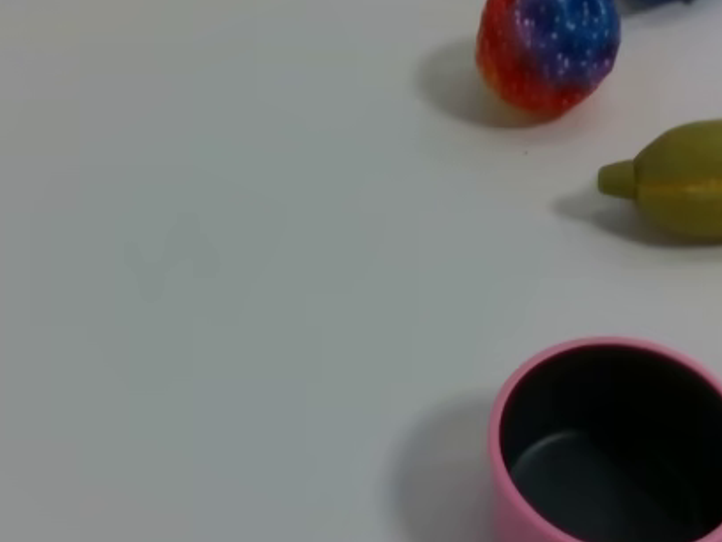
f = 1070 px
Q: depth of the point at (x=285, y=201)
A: Roughly 51.7 cm from the viewpoint.
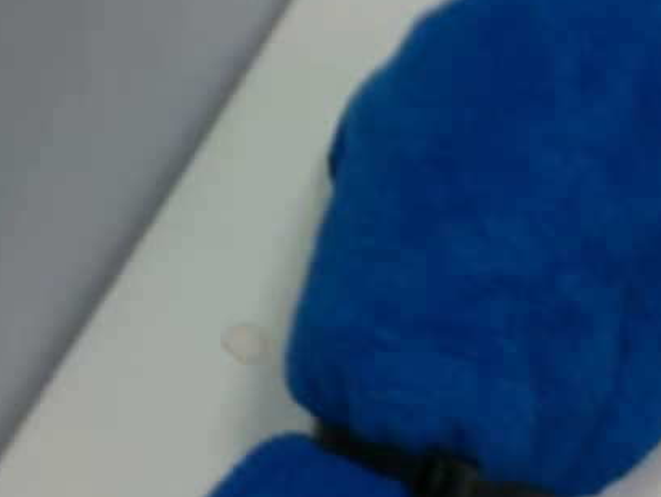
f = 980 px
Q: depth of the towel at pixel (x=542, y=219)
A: Roughly 13.3 cm from the viewpoint.
